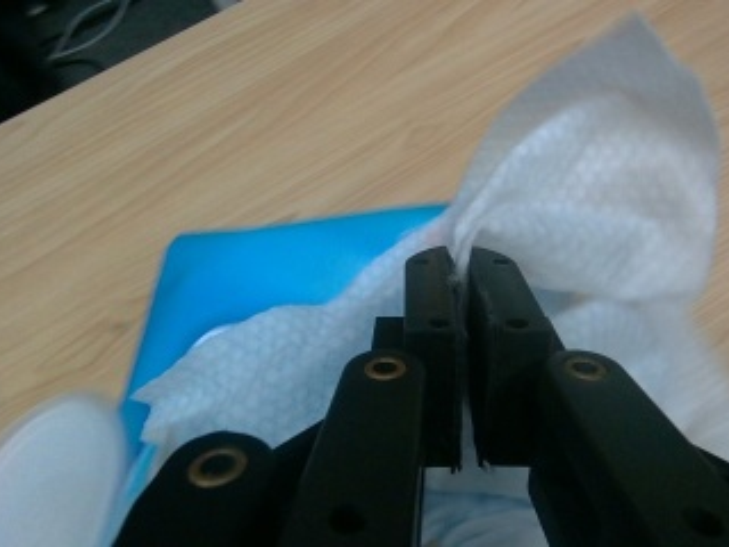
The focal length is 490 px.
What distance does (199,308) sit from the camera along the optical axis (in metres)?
0.14

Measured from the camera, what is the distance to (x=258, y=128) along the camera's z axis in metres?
0.28

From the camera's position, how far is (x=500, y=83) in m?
0.25

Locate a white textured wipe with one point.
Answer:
[600,172]

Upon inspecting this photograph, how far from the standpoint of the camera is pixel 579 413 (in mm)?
60

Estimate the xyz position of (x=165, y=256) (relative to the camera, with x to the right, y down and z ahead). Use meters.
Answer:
(-0.062, -0.005, 0.159)

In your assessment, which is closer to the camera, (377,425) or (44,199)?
(377,425)

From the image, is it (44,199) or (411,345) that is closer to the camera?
(411,345)

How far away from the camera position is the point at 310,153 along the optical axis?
256mm

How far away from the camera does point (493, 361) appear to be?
0.247 feet

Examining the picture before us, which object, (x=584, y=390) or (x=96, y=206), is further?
(x=96, y=206)

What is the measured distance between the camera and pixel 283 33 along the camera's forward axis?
315 mm

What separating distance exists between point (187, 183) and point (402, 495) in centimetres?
24.7

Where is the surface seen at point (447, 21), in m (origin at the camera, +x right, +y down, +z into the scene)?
(0.049, -0.146, 0.282)

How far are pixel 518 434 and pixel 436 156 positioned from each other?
178 millimetres

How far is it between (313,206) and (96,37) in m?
1.67

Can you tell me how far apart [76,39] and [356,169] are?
1.72 meters

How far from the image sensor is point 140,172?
28.2cm
